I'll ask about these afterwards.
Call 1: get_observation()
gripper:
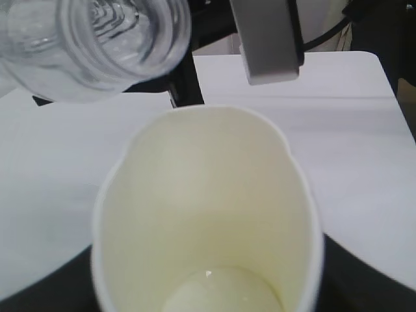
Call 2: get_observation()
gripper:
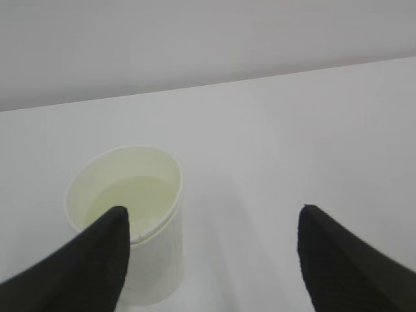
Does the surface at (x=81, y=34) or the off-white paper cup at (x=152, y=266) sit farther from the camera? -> surface at (x=81, y=34)
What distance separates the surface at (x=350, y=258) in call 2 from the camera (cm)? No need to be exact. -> 8
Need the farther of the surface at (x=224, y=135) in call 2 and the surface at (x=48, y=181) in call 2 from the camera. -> surface at (x=224, y=135) in call 2
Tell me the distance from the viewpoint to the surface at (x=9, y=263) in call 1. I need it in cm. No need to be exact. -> 25
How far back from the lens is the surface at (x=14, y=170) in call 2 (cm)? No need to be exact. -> 33
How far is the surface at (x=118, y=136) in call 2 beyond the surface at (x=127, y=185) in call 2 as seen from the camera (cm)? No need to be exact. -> 15
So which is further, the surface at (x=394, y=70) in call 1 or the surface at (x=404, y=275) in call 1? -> surface at (x=394, y=70) in call 1
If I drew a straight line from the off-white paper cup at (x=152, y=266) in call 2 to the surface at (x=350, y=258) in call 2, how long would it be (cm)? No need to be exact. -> 13
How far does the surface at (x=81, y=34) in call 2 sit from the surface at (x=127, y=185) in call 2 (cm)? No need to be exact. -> 27
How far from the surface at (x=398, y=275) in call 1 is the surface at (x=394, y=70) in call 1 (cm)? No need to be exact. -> 88
